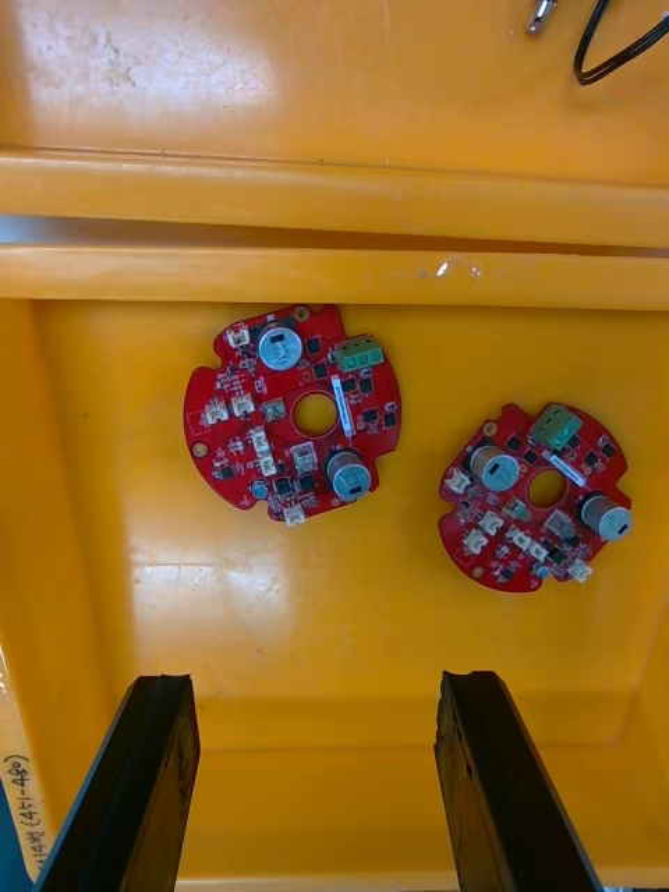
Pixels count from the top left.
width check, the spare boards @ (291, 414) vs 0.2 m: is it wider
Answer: No.
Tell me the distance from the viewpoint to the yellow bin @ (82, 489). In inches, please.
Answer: Roughly 9.8 in.
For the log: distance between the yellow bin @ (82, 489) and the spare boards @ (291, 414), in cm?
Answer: It's about 10.4 cm.
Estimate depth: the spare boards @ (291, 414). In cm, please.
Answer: 22.9 cm, roughly.
